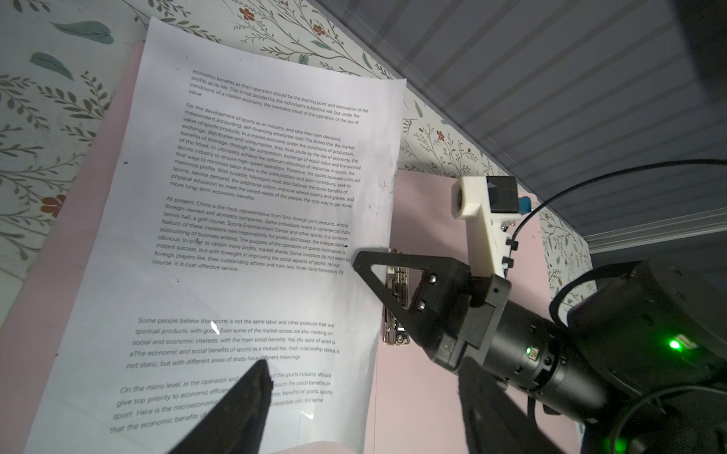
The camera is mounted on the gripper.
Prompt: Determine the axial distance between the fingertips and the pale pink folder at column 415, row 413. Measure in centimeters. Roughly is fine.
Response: 9

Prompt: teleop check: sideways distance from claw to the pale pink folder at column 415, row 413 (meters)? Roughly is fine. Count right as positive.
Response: 0.05

